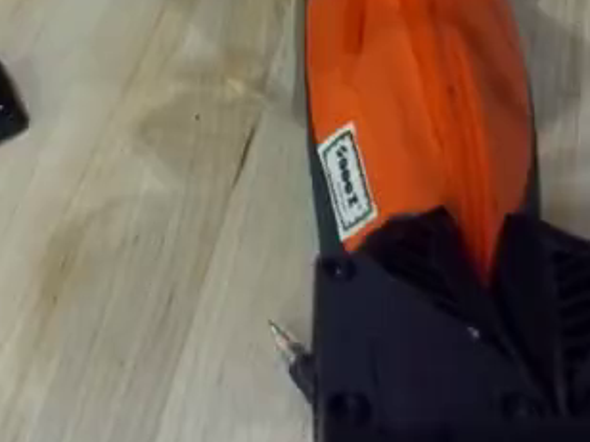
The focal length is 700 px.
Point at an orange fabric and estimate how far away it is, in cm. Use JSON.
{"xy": [416, 69], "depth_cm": 19.9}
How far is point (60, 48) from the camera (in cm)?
34.3
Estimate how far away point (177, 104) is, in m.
0.319
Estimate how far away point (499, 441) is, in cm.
10.5
